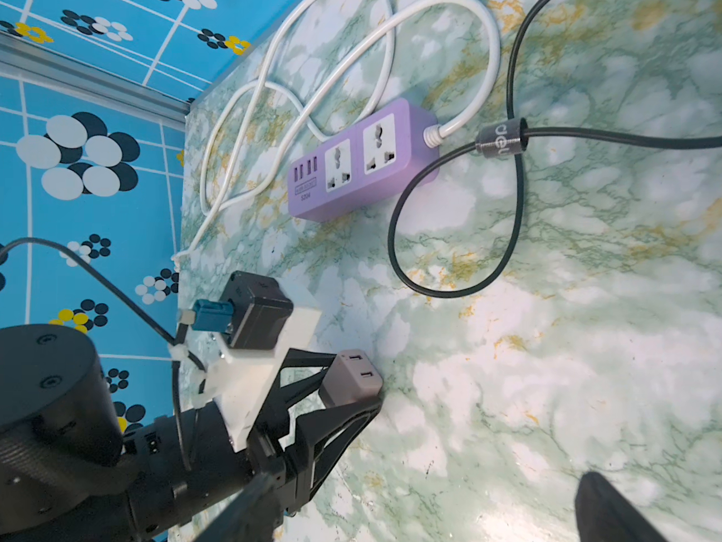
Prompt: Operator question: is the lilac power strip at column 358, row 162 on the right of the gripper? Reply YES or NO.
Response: NO

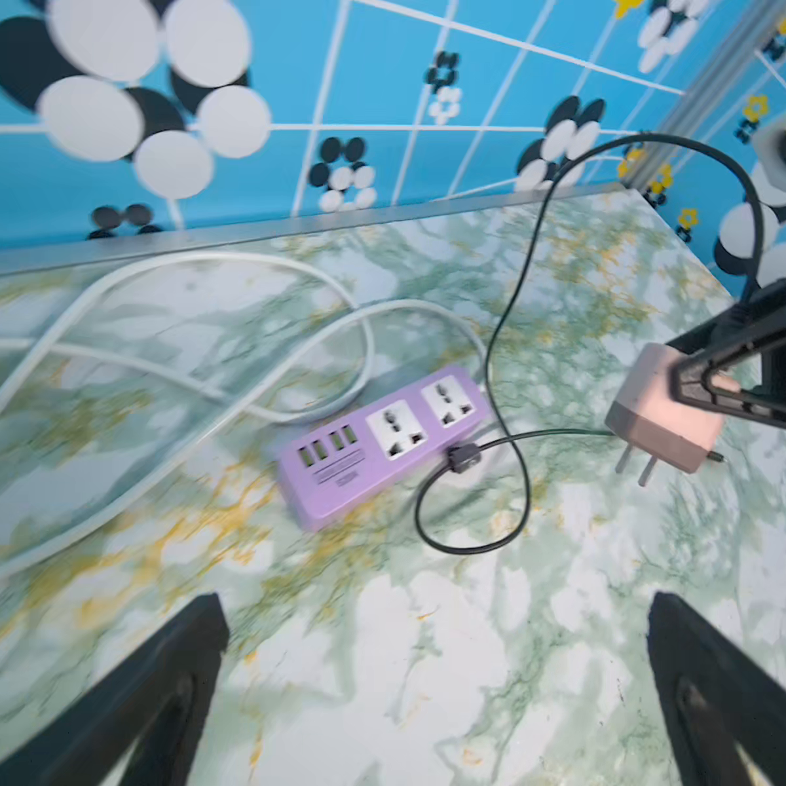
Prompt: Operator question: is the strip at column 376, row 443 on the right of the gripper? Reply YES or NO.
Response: NO

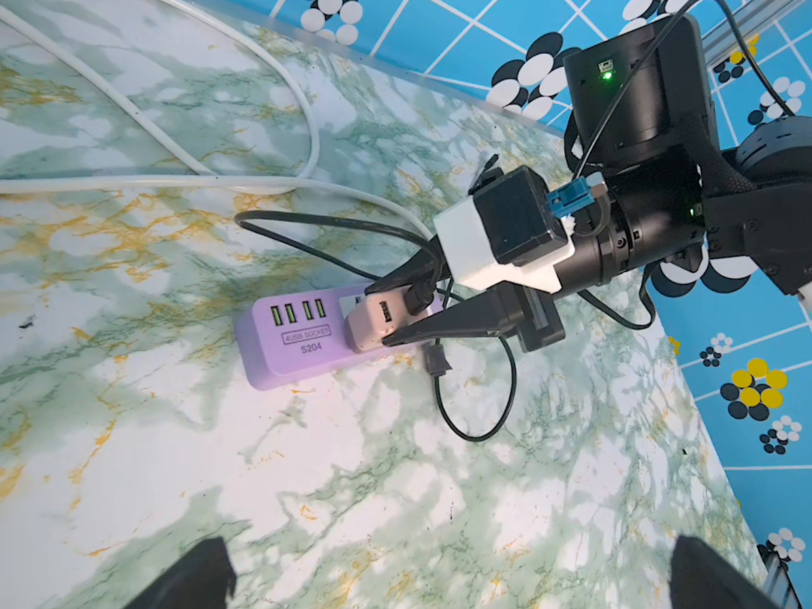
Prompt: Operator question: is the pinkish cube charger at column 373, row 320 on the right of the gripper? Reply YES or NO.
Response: NO

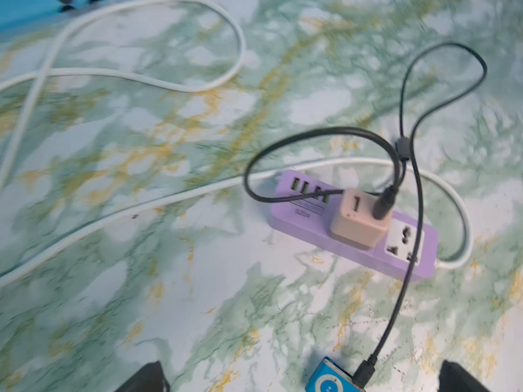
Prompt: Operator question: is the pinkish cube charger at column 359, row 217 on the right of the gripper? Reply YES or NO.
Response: YES

